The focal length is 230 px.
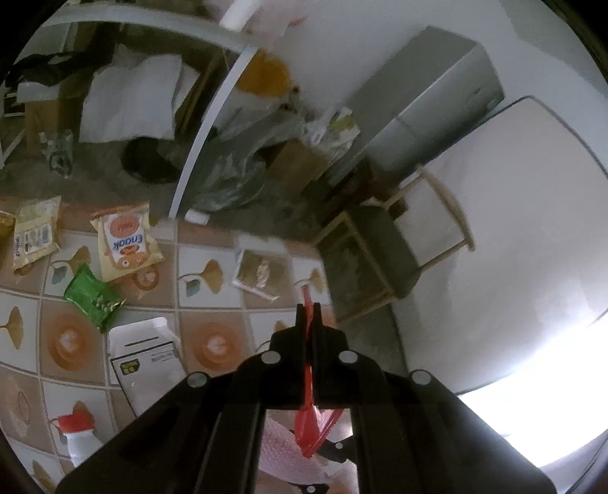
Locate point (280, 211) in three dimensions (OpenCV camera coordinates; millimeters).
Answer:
(-125, -240, 1233)

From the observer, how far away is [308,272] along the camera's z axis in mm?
437

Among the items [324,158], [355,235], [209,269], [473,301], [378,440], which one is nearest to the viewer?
[378,440]

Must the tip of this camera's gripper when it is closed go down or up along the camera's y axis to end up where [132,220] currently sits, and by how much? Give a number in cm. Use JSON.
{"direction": "up", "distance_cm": 8.2}

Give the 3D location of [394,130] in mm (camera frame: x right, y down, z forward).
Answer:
(589, -816, 1284)

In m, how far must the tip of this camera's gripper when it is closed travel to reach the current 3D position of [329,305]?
0.309

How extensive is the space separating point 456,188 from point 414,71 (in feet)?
2.809

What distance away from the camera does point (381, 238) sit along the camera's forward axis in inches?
34.69

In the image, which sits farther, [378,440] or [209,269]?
[209,269]

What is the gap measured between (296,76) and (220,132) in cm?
82.9

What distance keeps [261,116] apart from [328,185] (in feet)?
2.429

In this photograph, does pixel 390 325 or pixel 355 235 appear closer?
pixel 355 235

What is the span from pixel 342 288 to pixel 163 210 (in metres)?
0.931

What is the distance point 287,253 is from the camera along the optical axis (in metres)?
0.425

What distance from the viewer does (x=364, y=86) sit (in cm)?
145.9

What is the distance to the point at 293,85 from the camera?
4.671ft

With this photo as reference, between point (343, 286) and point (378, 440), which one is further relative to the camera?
point (343, 286)

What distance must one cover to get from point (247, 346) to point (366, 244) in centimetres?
60.4

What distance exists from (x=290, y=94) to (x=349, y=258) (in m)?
1.196

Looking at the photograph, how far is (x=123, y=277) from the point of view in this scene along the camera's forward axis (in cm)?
22.6

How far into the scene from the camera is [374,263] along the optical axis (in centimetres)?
78.7

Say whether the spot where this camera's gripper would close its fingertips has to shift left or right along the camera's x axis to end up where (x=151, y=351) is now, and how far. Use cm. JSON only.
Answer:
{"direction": "left", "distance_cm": 15.9}

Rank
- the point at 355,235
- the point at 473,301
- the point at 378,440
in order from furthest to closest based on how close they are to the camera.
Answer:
the point at 473,301
the point at 355,235
the point at 378,440

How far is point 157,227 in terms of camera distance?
29.0 centimetres

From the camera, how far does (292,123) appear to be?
1049 millimetres

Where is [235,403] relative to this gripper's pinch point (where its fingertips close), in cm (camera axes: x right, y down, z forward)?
(-2.0, 0.9, -7.3)

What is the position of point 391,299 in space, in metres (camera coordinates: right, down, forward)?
(0.308, 0.152, 0.773)
